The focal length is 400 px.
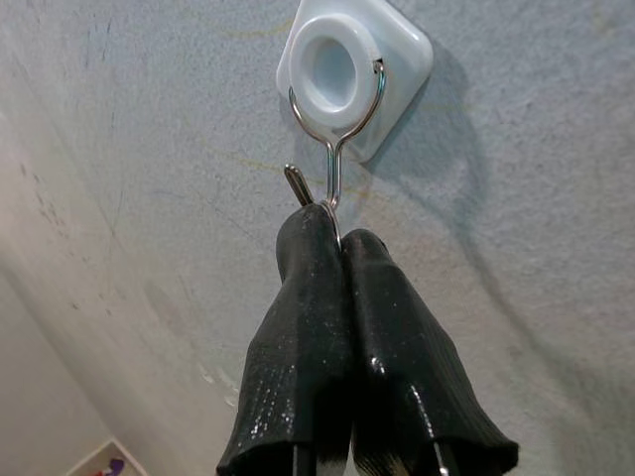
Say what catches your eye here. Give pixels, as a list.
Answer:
- wire hook [333,165]

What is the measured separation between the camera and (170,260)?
26.2cm

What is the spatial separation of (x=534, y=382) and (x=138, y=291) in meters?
0.315

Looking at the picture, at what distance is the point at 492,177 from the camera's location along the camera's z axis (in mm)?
97

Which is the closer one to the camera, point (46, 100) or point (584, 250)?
point (584, 250)

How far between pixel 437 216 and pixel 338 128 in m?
0.037

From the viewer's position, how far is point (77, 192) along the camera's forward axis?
1.115 ft

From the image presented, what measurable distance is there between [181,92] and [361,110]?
0.314 feet

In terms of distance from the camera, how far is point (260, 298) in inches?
7.85

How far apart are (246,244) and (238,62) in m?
0.080

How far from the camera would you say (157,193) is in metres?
0.229

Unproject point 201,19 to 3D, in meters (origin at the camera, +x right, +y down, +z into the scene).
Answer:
(-0.040, -0.075, 0.141)

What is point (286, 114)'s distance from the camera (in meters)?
0.132

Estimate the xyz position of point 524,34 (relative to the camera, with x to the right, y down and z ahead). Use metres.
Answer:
(0.041, -0.040, 0.080)

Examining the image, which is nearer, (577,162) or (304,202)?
(577,162)

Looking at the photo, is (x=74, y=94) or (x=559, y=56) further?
(x=74, y=94)

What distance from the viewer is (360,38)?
0.097m

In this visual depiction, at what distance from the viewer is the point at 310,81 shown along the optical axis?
111 mm
